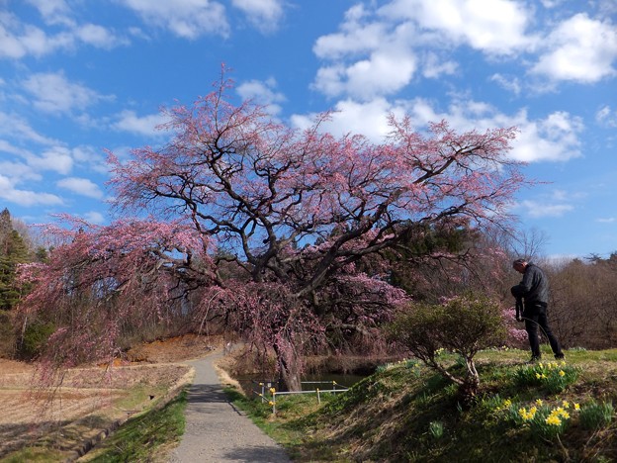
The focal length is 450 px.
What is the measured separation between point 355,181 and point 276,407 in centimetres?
683

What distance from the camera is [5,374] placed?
116 ft

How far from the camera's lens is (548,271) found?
3309 cm

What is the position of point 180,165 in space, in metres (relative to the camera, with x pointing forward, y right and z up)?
(13.52, -3.88, 1.99)

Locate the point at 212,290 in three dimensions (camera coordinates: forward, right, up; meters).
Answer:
(11.74, -2.54, -1.55)

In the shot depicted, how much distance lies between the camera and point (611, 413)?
418cm

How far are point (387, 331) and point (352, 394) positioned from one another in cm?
398

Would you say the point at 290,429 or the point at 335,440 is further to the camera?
the point at 290,429

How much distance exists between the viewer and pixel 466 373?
6.63 m

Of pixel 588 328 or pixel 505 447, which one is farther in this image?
pixel 588 328

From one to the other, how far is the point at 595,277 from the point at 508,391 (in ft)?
127

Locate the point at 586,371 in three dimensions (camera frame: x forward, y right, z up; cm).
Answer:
(555, 347, -174)

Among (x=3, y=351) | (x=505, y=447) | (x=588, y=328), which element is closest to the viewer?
(x=505, y=447)

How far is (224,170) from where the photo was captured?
47.3 feet

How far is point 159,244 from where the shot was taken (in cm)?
1099

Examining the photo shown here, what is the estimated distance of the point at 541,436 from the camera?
4.49 metres

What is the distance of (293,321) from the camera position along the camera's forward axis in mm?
12742

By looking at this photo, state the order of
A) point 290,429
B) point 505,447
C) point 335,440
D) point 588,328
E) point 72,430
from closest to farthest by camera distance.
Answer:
point 505,447 < point 335,440 < point 290,429 < point 72,430 < point 588,328

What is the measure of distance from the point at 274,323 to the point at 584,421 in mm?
9409

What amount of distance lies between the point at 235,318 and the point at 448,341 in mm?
7909

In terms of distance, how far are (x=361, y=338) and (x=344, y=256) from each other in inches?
123

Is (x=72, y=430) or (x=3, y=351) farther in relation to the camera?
(x=3, y=351)

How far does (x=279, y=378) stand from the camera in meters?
14.4
